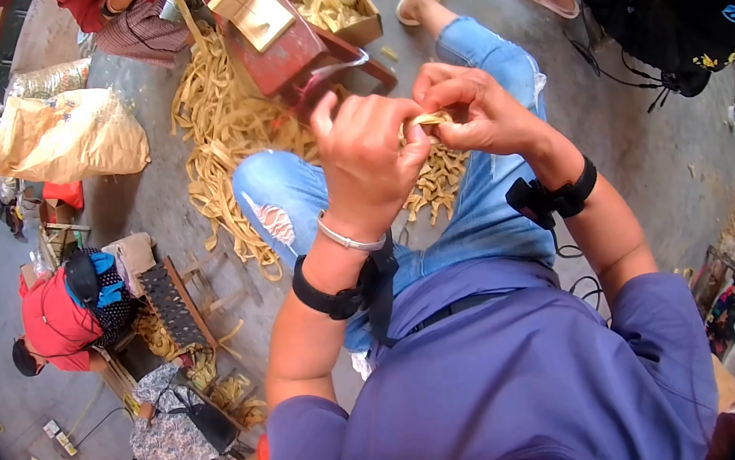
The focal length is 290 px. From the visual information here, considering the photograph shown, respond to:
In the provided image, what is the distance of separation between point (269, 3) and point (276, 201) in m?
0.318

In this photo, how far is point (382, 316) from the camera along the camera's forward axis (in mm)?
378

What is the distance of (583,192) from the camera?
0.225 m

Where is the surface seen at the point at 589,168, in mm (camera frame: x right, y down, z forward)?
(221, -57, 219)

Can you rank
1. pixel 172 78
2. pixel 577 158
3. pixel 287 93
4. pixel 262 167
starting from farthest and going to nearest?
pixel 172 78, pixel 287 93, pixel 262 167, pixel 577 158

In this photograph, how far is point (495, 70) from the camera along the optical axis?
37.3cm

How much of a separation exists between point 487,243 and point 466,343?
20.1 cm

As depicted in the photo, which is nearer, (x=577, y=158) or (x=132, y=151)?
(x=577, y=158)

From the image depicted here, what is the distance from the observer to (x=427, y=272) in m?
0.387

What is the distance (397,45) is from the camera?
694mm

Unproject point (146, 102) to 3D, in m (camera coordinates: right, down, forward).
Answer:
(-1.030, -0.575, 0.952)

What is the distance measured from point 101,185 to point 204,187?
3.524 ft

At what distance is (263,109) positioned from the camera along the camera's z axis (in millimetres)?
721

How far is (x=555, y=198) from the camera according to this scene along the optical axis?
24.3 centimetres

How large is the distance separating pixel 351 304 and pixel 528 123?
22.8 centimetres

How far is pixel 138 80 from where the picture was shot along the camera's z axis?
38.05 inches

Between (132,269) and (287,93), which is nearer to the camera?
(287,93)

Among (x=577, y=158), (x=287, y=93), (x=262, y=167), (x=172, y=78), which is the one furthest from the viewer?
(x=172, y=78)

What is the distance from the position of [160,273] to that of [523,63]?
1097 mm

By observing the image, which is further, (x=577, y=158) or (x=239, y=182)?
(x=239, y=182)

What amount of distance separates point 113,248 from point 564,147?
1487 millimetres

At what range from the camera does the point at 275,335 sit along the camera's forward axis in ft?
0.927

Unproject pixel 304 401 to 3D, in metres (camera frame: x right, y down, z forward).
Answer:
(-0.061, 0.170, 0.244)
